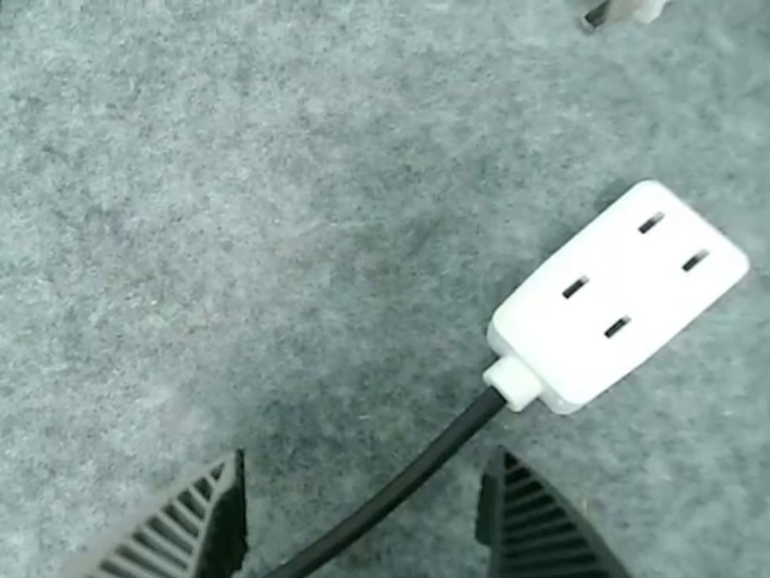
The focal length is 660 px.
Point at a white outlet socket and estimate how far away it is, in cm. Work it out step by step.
Position in the image: (617, 294)
Edges: (529, 367), (702, 219)
Apparent span = √((702 - 529)² + (367 - 219)²) = 228 px
True span ≈ 4.9 cm
Depth = focal length · true span / apparent span = 660 · 4.9 / 228 = 14.2 cm
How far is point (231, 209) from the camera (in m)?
0.19
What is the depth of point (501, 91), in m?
0.18
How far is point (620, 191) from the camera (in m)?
0.17
